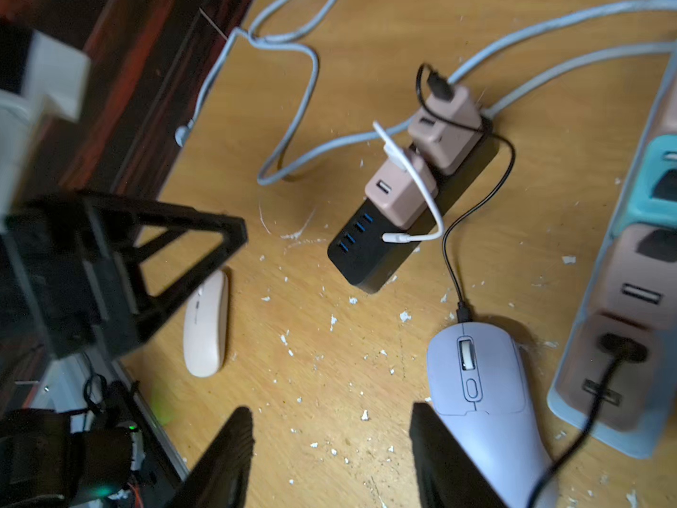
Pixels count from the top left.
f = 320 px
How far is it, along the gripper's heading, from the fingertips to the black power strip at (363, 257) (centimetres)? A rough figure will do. About 16 centimetres
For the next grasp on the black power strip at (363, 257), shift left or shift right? Right
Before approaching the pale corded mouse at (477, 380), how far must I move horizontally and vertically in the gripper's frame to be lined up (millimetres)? 88 millimetres right and 69 millimetres down
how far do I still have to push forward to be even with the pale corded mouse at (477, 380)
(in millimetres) About 76 millimetres
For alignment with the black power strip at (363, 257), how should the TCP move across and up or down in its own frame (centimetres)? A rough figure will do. 3 centimetres right and 4 centimetres down
